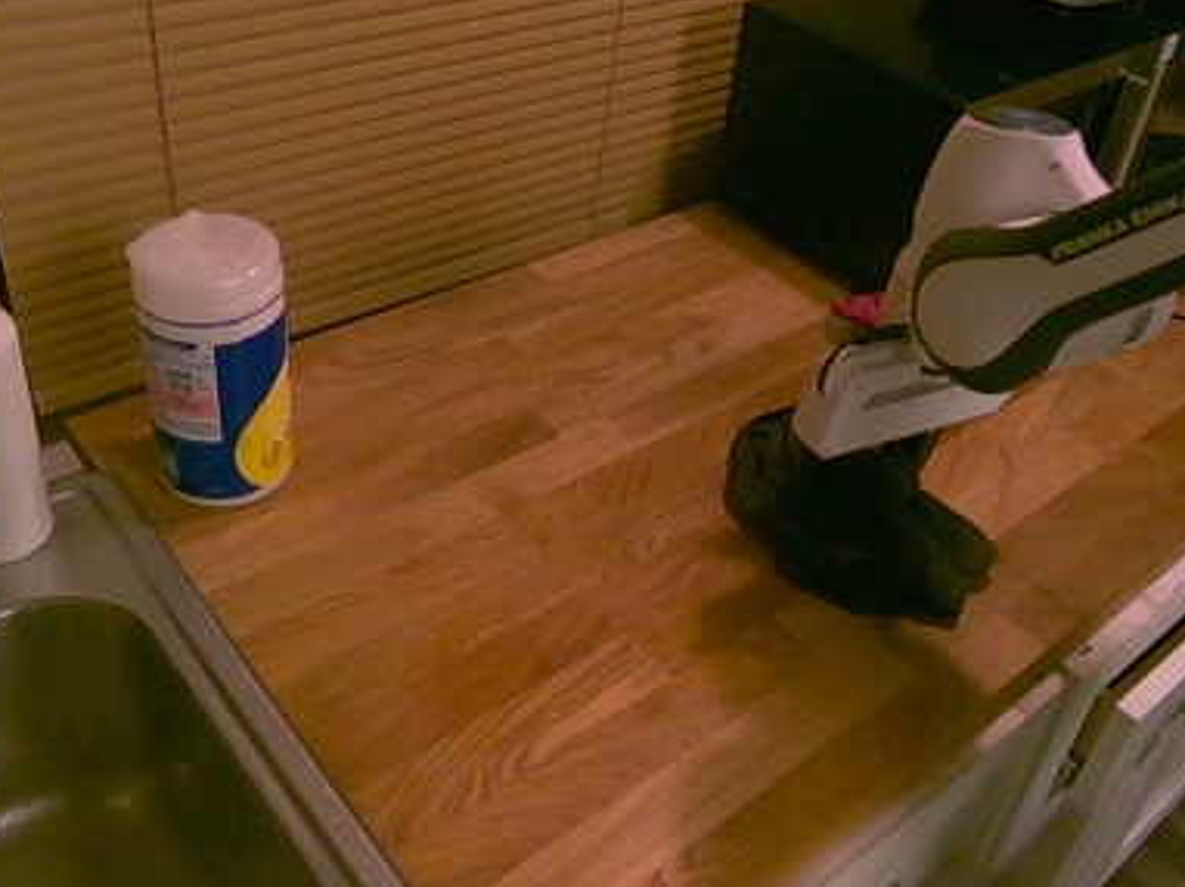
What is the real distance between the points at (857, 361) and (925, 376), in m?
0.06
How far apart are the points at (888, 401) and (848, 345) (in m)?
0.07
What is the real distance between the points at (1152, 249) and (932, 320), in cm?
13.3
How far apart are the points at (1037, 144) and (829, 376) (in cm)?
20.3
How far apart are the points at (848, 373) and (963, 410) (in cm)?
13.9
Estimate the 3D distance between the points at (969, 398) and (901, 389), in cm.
8.1
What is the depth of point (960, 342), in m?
0.72
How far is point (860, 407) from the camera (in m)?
0.87
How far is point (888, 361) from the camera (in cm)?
86.2
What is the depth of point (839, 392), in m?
0.86
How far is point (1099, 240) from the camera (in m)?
0.65
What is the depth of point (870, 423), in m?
0.88
